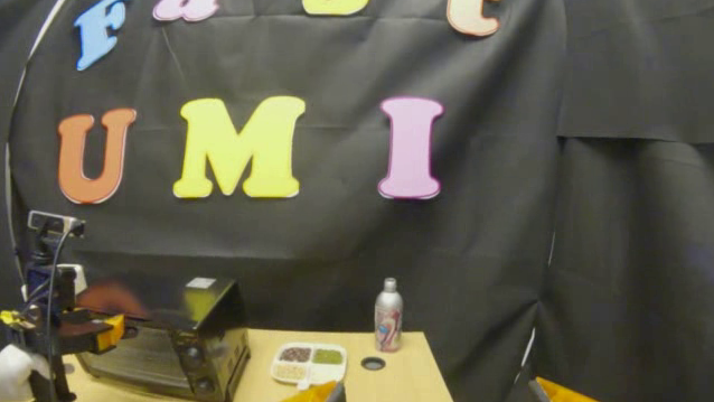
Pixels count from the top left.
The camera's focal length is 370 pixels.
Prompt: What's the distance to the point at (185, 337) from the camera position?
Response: 20.1 inches

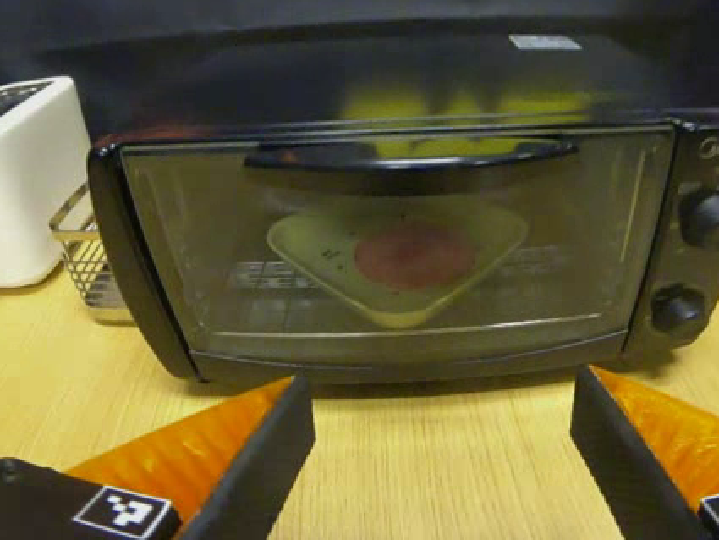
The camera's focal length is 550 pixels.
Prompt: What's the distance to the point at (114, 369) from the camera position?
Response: 13.9 inches

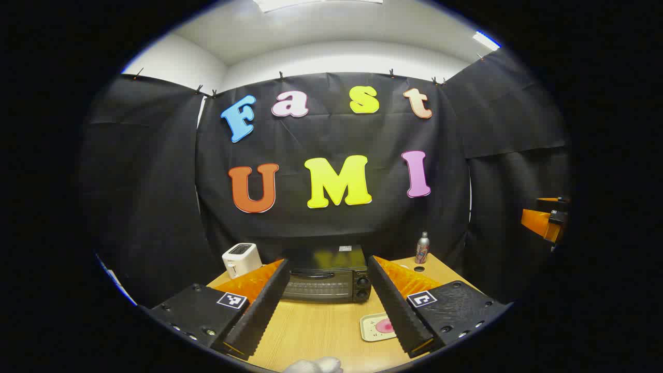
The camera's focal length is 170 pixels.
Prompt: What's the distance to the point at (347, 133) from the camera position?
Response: 34.0 inches

